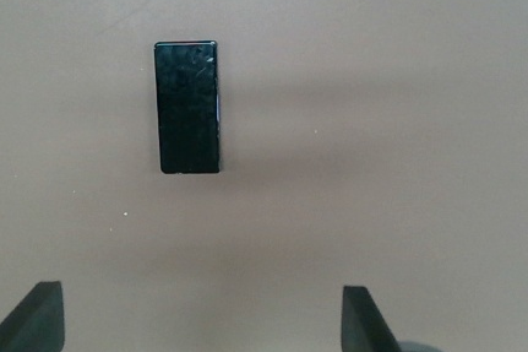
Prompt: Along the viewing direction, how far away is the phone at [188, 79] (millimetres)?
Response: The depth is 548 mm.

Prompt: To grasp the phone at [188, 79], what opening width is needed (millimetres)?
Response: It measures about 70 mm.

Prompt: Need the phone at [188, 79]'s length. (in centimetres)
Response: I'd put the phone at [188, 79] at 15.4 cm.

